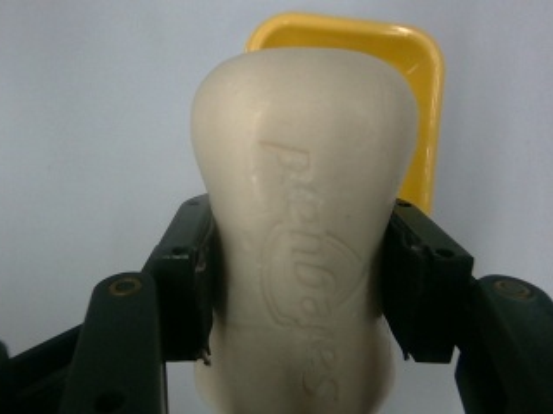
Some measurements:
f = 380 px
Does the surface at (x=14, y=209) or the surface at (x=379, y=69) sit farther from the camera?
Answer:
The surface at (x=14, y=209).
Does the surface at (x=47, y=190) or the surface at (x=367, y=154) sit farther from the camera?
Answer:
The surface at (x=47, y=190).
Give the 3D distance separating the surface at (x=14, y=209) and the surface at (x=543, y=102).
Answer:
11.8in.
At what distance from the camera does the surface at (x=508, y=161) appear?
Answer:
8.6in.
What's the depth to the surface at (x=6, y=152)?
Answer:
7.6in.
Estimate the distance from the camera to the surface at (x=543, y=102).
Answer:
8.7in.
